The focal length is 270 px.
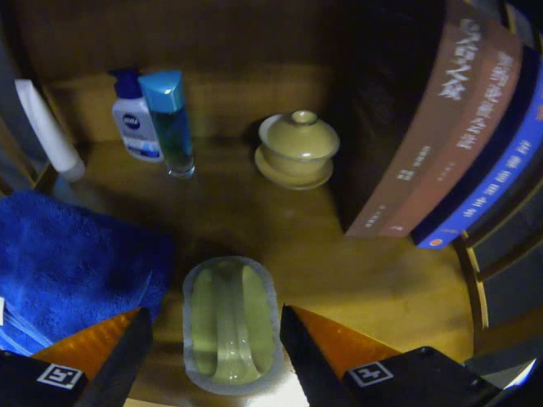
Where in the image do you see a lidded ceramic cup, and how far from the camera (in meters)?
(298, 147), 0.242 meters

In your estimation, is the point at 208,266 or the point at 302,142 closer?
the point at 208,266

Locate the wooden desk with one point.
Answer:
(343, 269)

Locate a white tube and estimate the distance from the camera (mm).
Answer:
(48, 127), 195 mm

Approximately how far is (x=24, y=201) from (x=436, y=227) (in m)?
0.38

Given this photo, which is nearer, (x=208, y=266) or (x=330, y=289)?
(x=208, y=266)

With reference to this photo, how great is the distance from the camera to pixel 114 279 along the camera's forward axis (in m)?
0.15

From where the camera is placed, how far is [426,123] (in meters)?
0.14

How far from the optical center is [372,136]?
0.21 meters

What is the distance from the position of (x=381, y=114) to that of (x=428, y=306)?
0.676 ft

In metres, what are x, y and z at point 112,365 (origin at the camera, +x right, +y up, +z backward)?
(-0.055, -0.071, -0.069)

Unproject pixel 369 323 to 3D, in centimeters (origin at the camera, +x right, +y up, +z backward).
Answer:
(9.1, -11.7, -20.2)

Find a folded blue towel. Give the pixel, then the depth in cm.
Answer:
[56, 269], 13.7 cm

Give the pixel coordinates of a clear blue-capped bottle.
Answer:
(171,122)

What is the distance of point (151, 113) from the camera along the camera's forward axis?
20.1cm

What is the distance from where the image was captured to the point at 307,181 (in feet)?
0.90

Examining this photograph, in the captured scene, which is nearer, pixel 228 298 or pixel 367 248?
pixel 228 298

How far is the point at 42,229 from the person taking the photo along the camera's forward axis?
0.486 feet

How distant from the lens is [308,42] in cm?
22.2

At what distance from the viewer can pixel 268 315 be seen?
16.9 cm

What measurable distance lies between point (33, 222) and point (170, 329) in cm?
15.0

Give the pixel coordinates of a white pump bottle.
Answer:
[134,118]

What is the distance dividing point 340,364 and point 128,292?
140 mm
